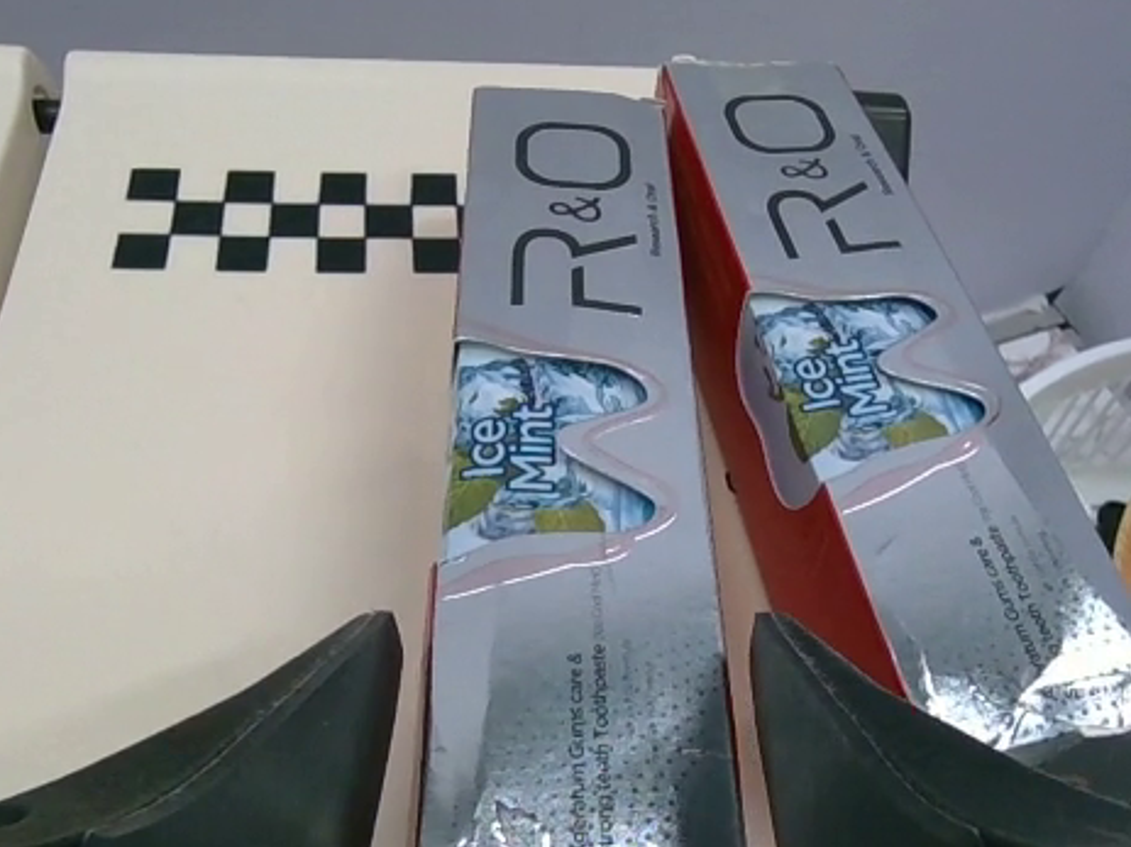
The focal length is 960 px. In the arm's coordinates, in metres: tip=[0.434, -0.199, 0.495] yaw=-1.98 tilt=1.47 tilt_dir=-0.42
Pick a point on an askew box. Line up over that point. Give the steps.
Askew box: pixel (580, 792)
Spot straight below the gripper: (564, 632)
Gap right in the picture ≈ 0.002 m
Gap up in the picture ≈ -0.028 m
Picture right, in the arm's axes = (cos(yaw), sin(yaw)) = (cos(-1.98), sin(-1.98)) = (-0.398, -0.917)
Picture up, in the arm's axes = (-sin(yaw), cos(yaw)) = (0.917, -0.398)
Move = gap right * picture right + gap up * picture up = 0.002 * (-0.398, -0.917) + (-0.028) * (0.917, -0.398) = (-0.026, 0.009) m
New position = tip + move = (0.434, -0.199) + (-0.026, 0.009) = (0.408, -0.190) m
Distance to move = sqrt((-0.026)^2 + 0.009^2) = 0.028 m
Lined up to begin with (within 0.02 m)? 0.028 >= 0.02, so no
